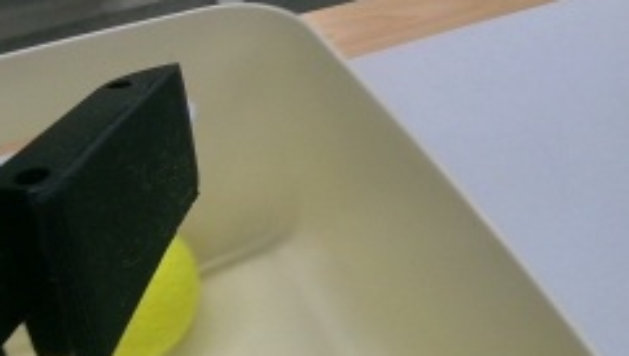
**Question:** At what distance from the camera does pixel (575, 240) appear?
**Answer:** Its depth is about 32.4 cm.

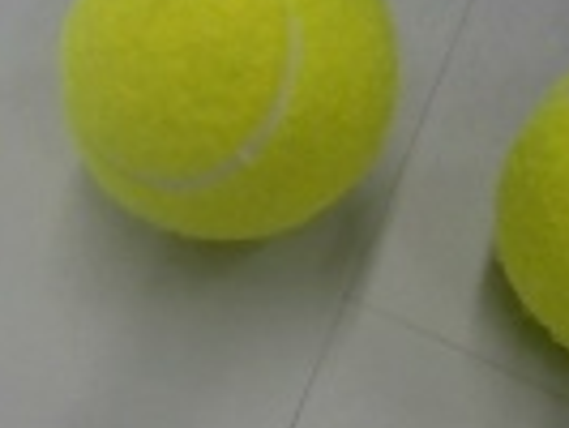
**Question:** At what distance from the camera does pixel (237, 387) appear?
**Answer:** Its depth is about 18.7 cm.

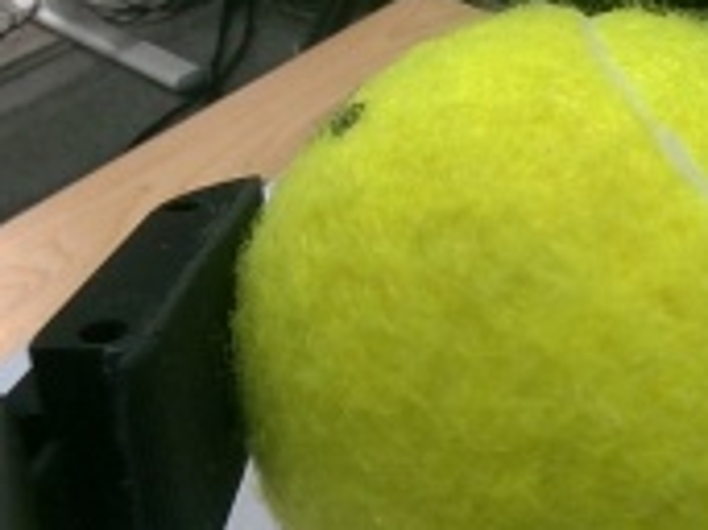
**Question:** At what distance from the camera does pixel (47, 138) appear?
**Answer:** Its depth is about 172.8 cm.

